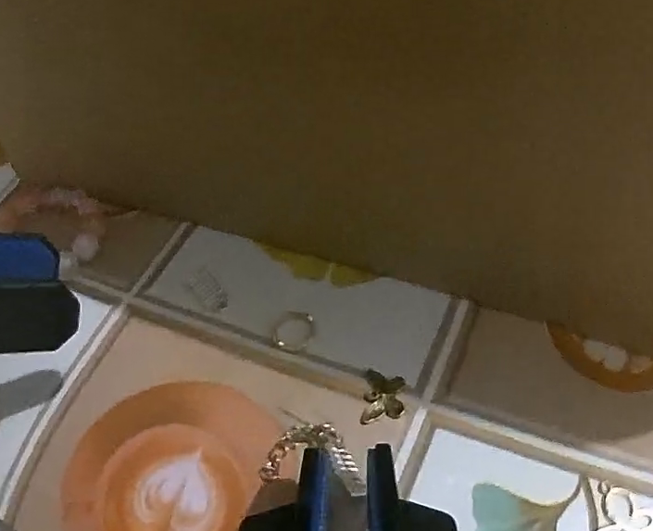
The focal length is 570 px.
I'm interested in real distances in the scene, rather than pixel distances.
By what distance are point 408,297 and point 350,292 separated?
0.017 m

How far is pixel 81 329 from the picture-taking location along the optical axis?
16.8 cm

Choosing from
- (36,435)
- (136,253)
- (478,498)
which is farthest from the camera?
(136,253)

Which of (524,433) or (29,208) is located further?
(29,208)

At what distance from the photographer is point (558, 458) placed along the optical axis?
127mm

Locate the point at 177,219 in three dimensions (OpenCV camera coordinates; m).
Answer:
(-0.052, -0.017, 0.193)

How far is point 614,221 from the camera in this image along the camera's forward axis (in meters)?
0.113

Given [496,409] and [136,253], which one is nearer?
[496,409]

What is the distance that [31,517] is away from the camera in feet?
0.428

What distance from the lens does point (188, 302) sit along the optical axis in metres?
0.170

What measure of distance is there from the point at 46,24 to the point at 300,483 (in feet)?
0.455

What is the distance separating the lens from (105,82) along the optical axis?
0.489 ft

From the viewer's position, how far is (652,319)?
0.130 meters

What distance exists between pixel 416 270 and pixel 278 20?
8.0 centimetres

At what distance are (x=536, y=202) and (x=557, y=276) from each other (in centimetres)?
2.5

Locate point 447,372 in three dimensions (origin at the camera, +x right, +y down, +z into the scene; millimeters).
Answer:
(32, 28, 146)

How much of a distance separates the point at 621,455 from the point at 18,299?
153 mm

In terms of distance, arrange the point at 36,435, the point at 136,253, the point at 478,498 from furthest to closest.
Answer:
the point at 136,253
the point at 36,435
the point at 478,498

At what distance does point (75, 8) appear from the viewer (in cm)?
12.9

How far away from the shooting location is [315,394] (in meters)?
0.146

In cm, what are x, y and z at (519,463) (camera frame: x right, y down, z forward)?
(4.7, 4.8, 12.8)

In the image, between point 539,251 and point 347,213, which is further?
point 347,213

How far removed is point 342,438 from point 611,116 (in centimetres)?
9.7
